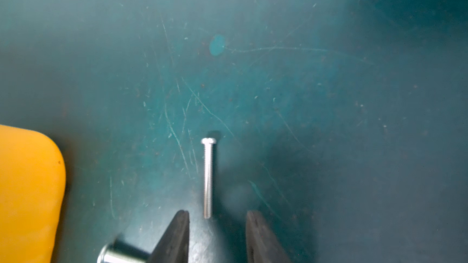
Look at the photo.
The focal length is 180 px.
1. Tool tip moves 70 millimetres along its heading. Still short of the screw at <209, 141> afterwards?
Nope.
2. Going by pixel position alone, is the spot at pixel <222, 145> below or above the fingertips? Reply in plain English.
In the photo, the spot at pixel <222, 145> is above the fingertips.
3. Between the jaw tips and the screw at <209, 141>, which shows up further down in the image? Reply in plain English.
The jaw tips are further down in the image.
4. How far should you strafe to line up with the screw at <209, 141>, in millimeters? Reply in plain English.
Seen from the wrist camera, the screw at <209, 141> is offset from the fingertips by 1 millimetre left.
